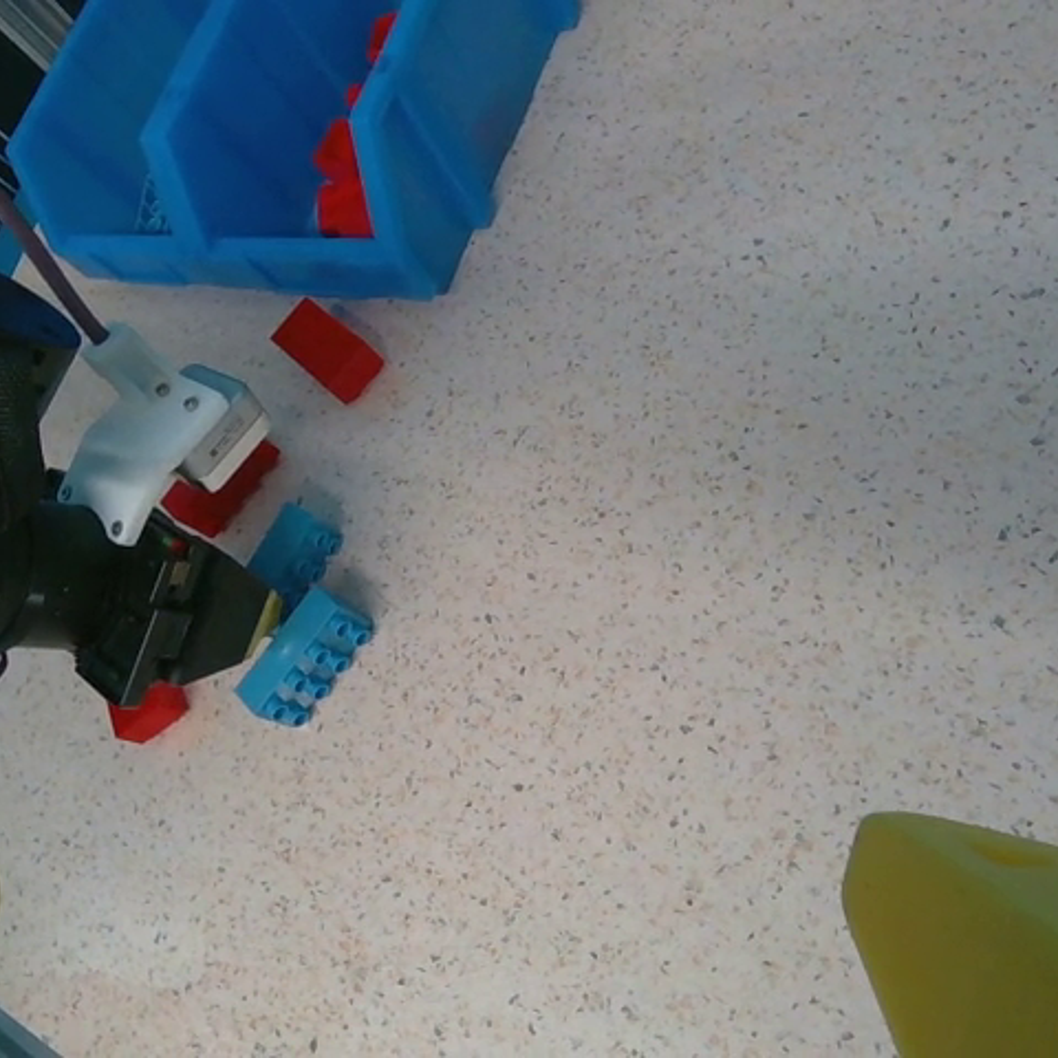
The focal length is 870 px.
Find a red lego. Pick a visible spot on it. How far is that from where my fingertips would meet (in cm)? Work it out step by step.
Where the fingertips would meet: at (417, 858), depth ≈ 9.3 cm
Red lego: at (325, 347), depth ≈ 46.5 cm
Forward = object depth − fingertip depth = 46.5 − 9.3 = 37.2 cm
Right of the fingertips ≈ -4.4 cm
Down from the fingertips ≈ -13.7 cm
Distance = √(forward² + right² + down²) = √(37.2² + (-4.4)² + (-13.7)²) = 39.9 cm
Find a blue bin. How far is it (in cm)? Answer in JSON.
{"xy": [241, 115], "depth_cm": 48.9}
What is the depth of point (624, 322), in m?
0.40
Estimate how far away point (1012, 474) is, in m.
0.30
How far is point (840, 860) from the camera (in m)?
0.29
